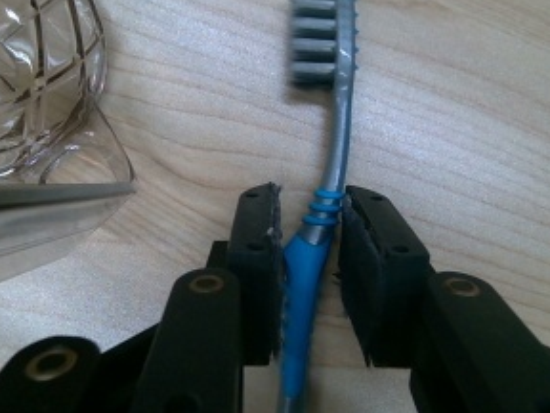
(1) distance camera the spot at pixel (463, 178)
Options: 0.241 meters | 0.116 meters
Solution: 0.116 meters
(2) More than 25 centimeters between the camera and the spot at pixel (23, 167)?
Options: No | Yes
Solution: No
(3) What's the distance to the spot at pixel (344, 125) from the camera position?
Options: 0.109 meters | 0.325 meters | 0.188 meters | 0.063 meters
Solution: 0.109 meters
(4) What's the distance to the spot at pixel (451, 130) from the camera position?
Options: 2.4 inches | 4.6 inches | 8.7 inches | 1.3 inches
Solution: 4.6 inches
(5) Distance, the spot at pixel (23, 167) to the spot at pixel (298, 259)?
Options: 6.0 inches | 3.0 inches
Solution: 3.0 inches
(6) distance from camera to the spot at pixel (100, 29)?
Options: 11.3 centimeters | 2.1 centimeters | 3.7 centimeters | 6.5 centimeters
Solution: 11.3 centimeters
